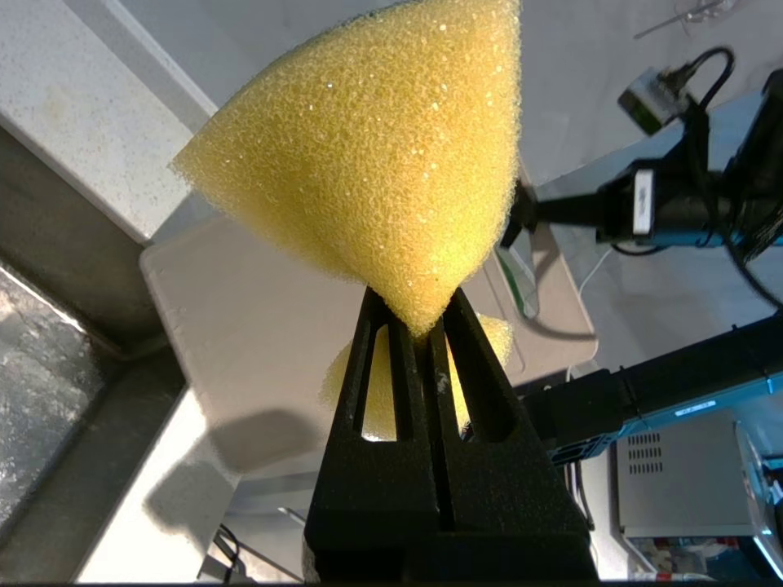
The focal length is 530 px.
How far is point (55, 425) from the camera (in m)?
0.623
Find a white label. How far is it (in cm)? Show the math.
Pixel: (646, 176)
Edges: (642, 235), (643, 170)
Size in the image = sqrt((643 - 642)**2 + (235 - 170)**2) = 65 px
True size ~ 5.0 cm
Depth = focal length * true size / size in the image = 530 * 5.0 / 65 = 40.8 cm
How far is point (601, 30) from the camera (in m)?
0.463
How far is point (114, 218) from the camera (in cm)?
54.4
